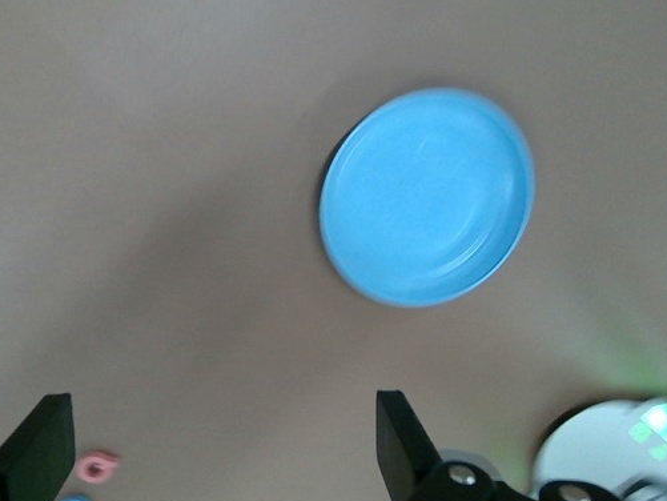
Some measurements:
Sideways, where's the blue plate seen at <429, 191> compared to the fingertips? 0.174 m to the right
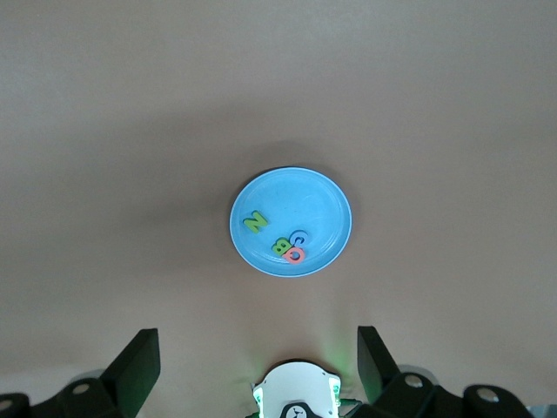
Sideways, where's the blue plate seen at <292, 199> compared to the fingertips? 0.035 m to the right
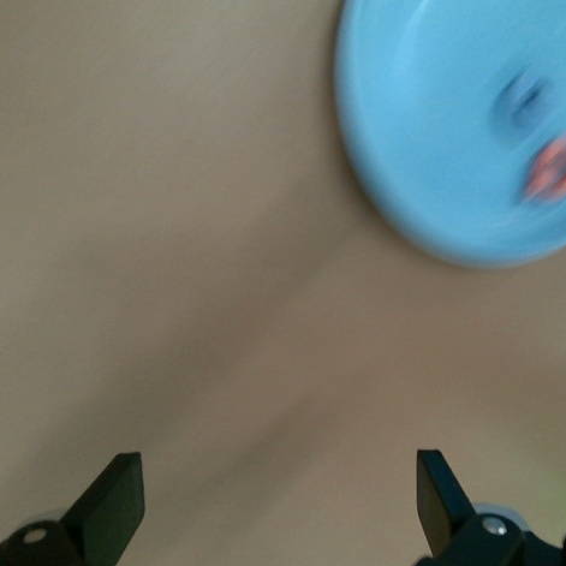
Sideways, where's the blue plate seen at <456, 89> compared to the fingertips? 0.091 m to the right
